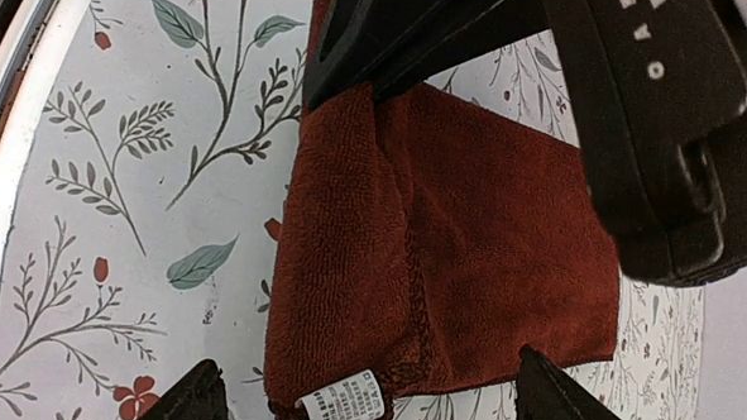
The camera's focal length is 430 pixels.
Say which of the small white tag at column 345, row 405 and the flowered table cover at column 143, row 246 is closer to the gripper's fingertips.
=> The small white tag.
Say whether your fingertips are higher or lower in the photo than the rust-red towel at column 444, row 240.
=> Lower.
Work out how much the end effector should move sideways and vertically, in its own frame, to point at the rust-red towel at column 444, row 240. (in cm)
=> 3.6 cm right and 2.9 cm down.
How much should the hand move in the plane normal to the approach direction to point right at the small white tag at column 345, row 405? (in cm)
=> 0.7 cm left and 2.1 cm down.
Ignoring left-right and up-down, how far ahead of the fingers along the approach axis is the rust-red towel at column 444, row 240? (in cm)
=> 9.9 cm.
